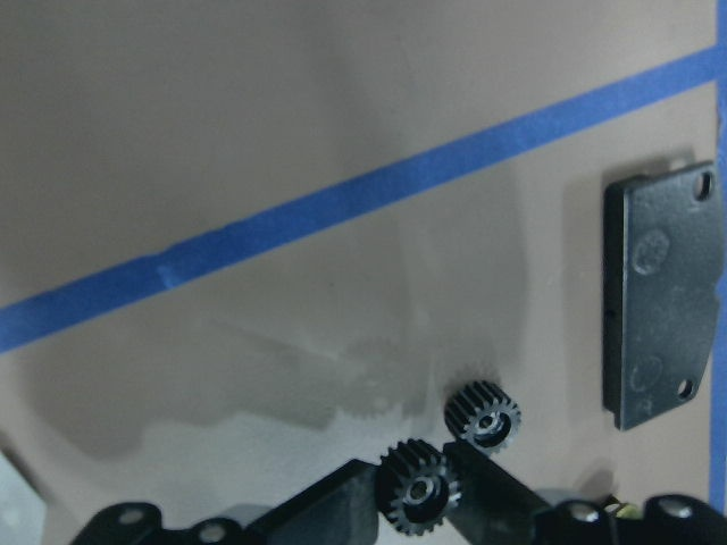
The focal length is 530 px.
how far away is the bearing gear at 419,489 from the camera in this shot
Roughly is fine.
Answer: About 131 millimetres
how far away is pixel 98,443 from the camera in this shot
Roughly is fine.
Answer: About 132 millimetres
how far away is pixel 116,120 from the camera in this shot
Roughly is fine.
Answer: About 110 millimetres
how far away is pixel 623,320 from the camera in this shot
Roughly is fine.
Answer: About 165 millimetres
how far away is pixel 357,317 from the camera in this shot
Roughly is fine.
Answer: About 145 millimetres
